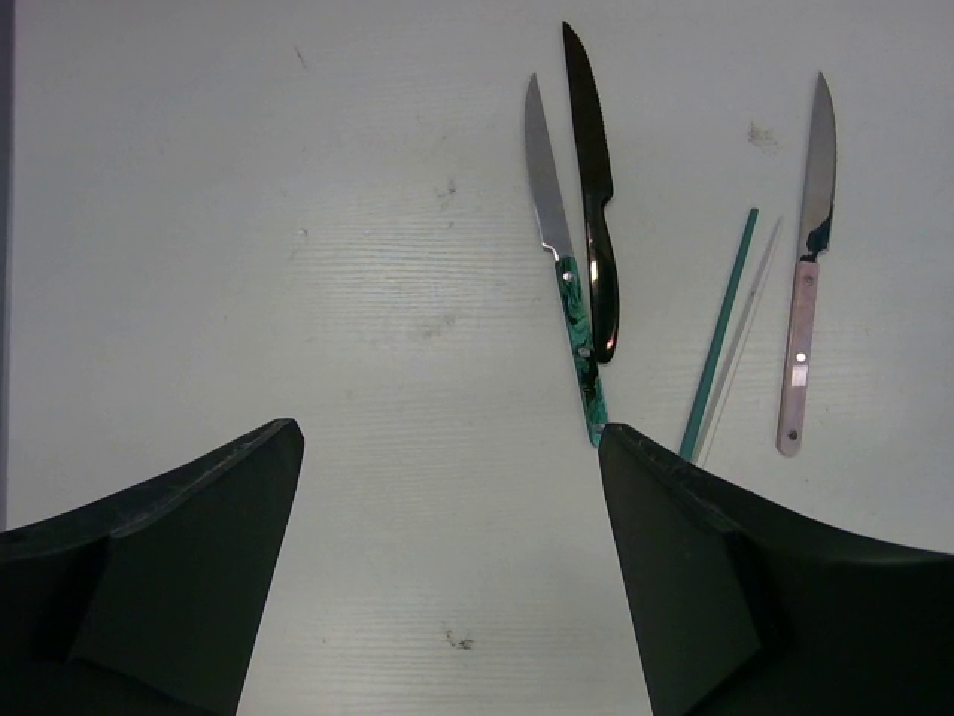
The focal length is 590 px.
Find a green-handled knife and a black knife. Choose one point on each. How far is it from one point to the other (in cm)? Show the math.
Green-handled knife: at (544, 185), depth: about 35.7 cm
Black knife: at (585, 100), depth: about 35.7 cm
Gap in the image plane: about 5.9 cm
Depth gap = 35.7 - 35.7 = 0.0 cm
Straight-line distance = sqrt(gap in the image plane^2 + depth gap^2) = sqrt(5.9^2 + 0.0^2) = 5.9 cm
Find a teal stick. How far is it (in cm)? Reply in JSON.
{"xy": [690, 436], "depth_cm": 34.2}
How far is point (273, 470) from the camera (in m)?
0.13
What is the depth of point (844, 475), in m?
0.34
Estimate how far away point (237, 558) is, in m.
0.11
